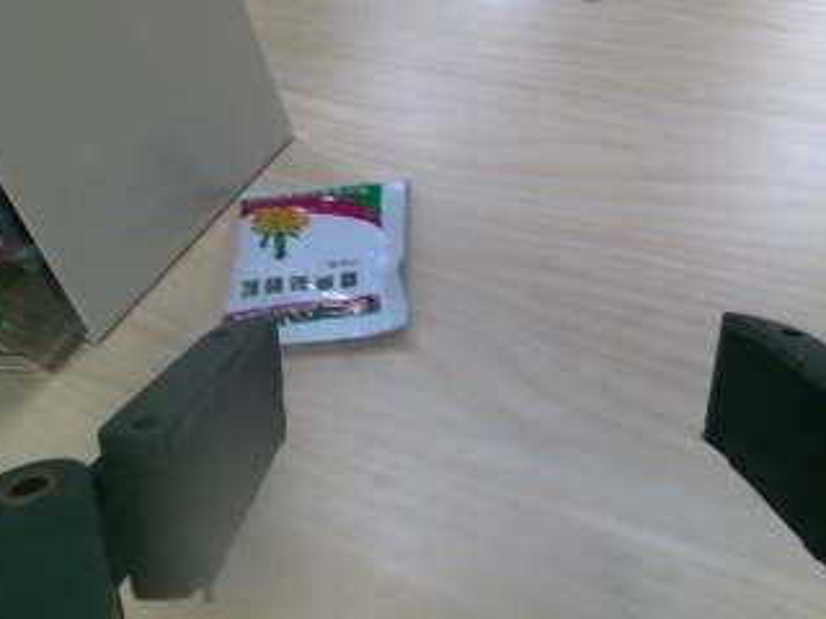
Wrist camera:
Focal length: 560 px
The depth of the single sachet at (x=321, y=264) is eight inches.
